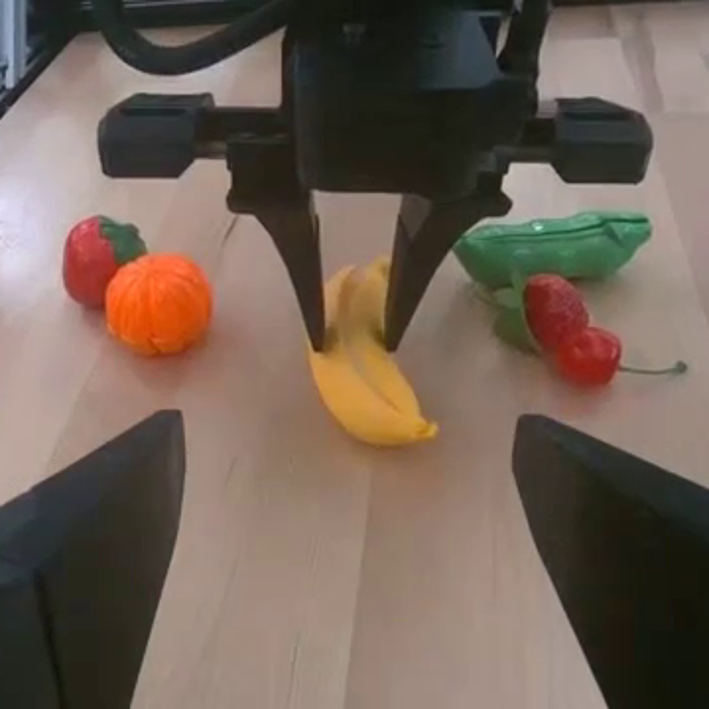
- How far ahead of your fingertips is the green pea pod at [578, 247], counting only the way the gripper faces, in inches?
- 8.0in.
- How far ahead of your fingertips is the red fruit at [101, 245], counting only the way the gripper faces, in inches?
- 9.0in.
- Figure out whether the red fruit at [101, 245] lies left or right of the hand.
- Left.
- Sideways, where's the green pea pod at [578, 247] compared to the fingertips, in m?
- Right 0.126m.
